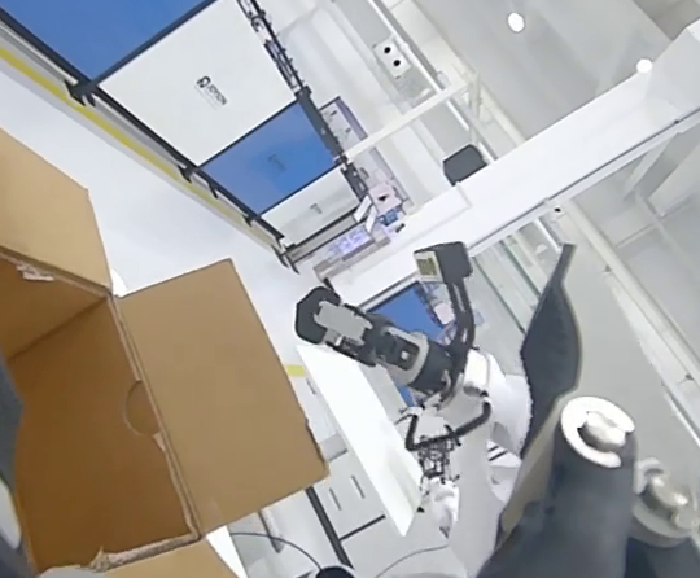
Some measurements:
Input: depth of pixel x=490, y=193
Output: Its depth is about 567.0 cm.
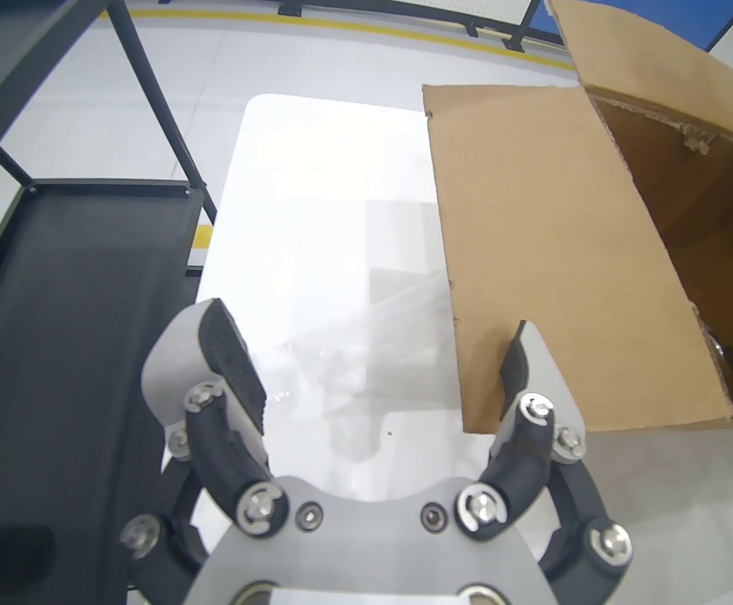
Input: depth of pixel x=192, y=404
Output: Its depth is about 7.6 cm.
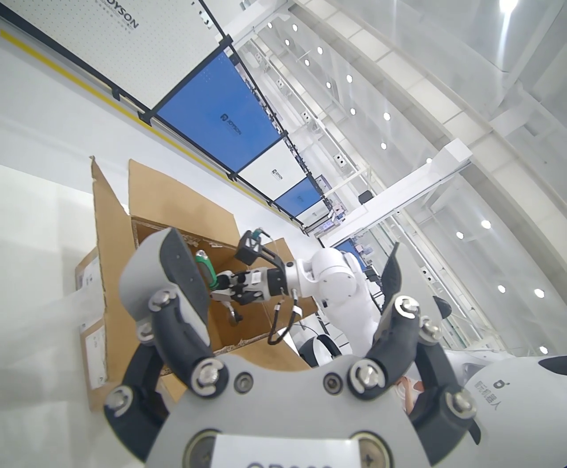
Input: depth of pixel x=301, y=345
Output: Its depth is about 223.7 cm.
